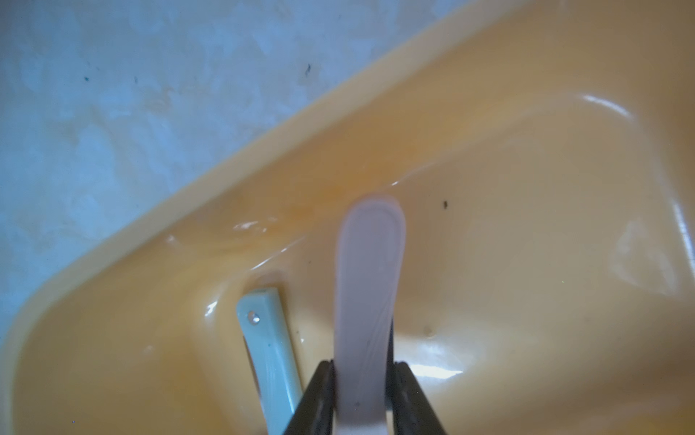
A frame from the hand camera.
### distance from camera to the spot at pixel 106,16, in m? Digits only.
0.111

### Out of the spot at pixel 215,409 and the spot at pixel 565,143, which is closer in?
spot at pixel 565,143

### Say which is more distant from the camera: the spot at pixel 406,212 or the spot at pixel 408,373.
spot at pixel 406,212

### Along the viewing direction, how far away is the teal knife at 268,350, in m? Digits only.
0.114

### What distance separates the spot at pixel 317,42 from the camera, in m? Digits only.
0.104

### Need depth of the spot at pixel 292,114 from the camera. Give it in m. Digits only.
0.108

